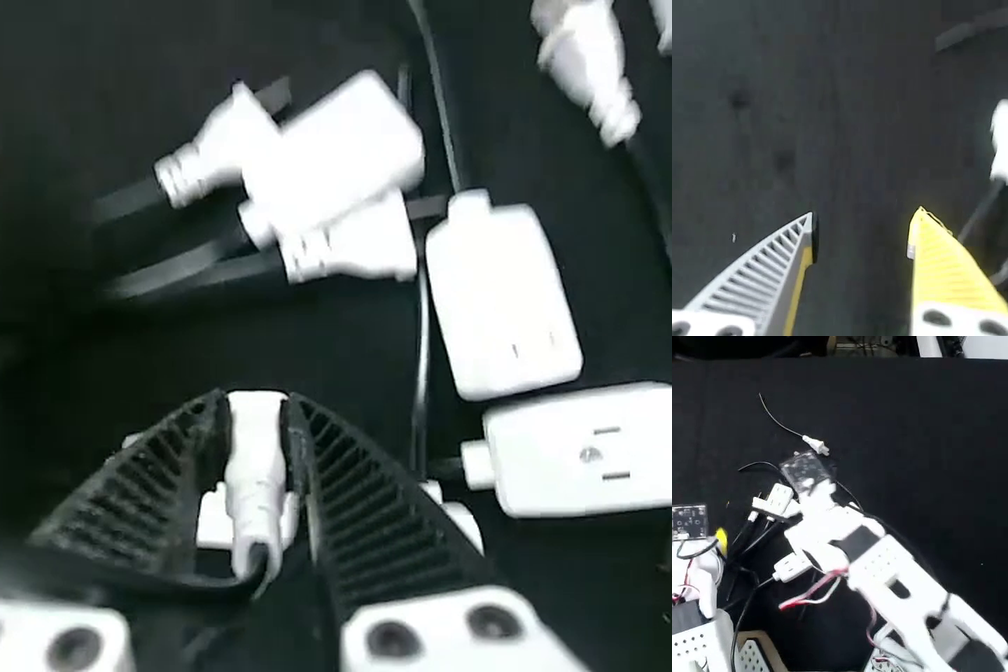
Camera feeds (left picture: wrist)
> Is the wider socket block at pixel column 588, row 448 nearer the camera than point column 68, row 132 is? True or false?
true
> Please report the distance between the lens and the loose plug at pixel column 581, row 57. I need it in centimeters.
19.5 cm
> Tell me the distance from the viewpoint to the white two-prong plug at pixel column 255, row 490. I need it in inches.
4.8 in
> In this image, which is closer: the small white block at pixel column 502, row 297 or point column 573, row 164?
the small white block at pixel column 502, row 297
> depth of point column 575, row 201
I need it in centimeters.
20.0 cm
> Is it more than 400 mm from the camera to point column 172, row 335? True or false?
false
